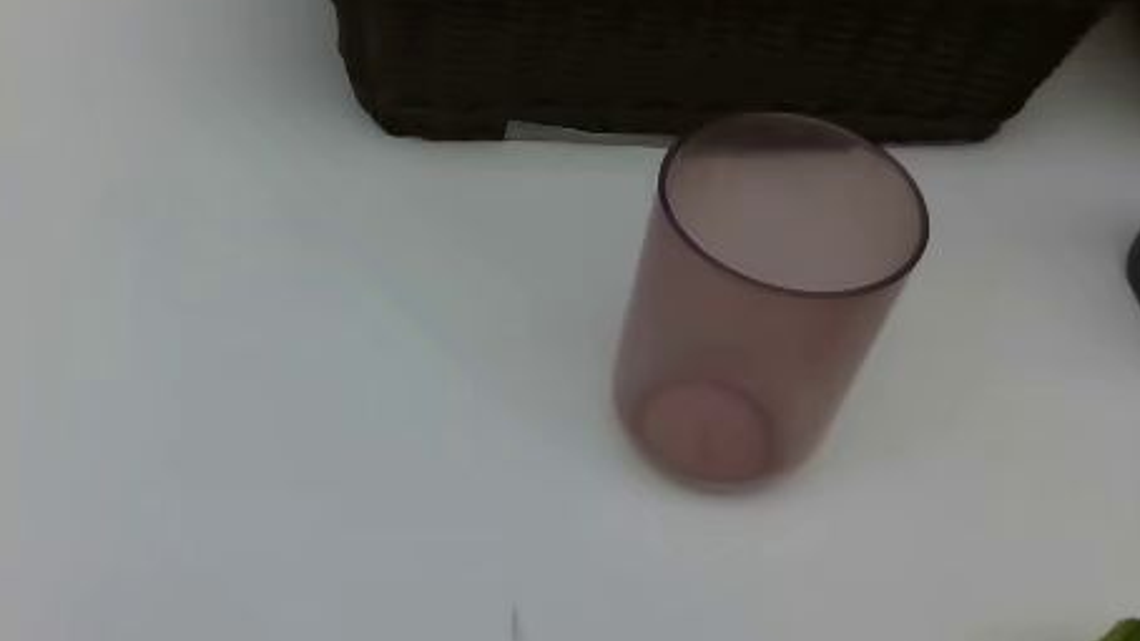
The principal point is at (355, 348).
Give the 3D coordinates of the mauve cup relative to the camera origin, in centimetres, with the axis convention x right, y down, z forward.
(11.9, -3.0, 42.4)
